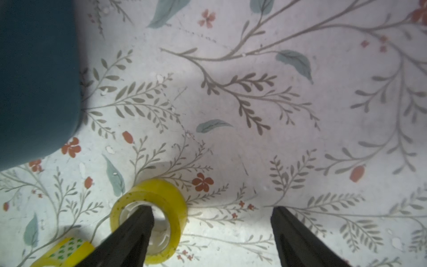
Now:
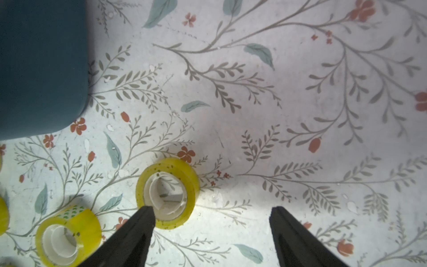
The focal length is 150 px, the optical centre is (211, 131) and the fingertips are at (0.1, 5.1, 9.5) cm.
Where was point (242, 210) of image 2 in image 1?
[268, 245]
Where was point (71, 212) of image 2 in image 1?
[67, 249]
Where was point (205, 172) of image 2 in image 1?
[225, 202]
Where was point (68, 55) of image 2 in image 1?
[54, 65]
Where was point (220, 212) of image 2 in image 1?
[243, 247]
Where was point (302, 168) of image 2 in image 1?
[341, 199]
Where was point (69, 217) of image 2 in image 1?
[65, 257]
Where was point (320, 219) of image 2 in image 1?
[359, 256]
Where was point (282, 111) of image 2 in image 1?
[320, 133]
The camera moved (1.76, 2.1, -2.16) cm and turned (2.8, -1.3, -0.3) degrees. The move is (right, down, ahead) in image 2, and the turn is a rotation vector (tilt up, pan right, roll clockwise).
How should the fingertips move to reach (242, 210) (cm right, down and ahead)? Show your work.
In image 1: (268, 245)
Lens distortion: small
Corrected for the turn = (268, 245) rotated by (-2.8, 1.3, 0.3) degrees = (274, 258)
Disparity in y = 258 - 210 = 48 px
Pixels from centre = 258 - 131 = 127 px
Depth = (focal length * move down - pixels from centre * move ahead) / disparity = (150 * 2.1 - 127 * (-2.16)) / 48 = (315 - (-274.32)) / 48 = 589.32 / 48 = 12.3 cm
Right of the camera ~ 2.6 cm
Down from the camera ~ 6.1 cm
Offset = (right, down, depth) - fingertips = (2.6, 6.1, 12.3) - (0.1, 5.1, 9.5) = (2.5, 1.0, 2.8) cm
Between the fingers? no
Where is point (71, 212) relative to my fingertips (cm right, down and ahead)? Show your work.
In image 1: (67, 249)
Lens distortion: small
Corrected for the turn = (67, 249) rotated by (-2.8, 1.3, 0.3) degrees = (67, 258)
Disparity in y = 258 - 212 = 46 px
Pixels from centre = 258 - 131 = 127 px
Depth = (focal length * move down - pixels from centre * move ahead) / disparity = (150 * 2.1 - 127 * (-2.16)) / 46 = (315 - (-274.32)) / 46 = 589.32 / 46 = 12.8 cm
Right of the camera ~ -12.0 cm
Down from the camera ~ 6.5 cm
Offset = (right, down, depth) - fingertips = (-12.0, 6.5, 12.8) - (0.1, 5.1, 9.5) = (-12.1, 1.4, 3.3) cm
Between the fingers? no
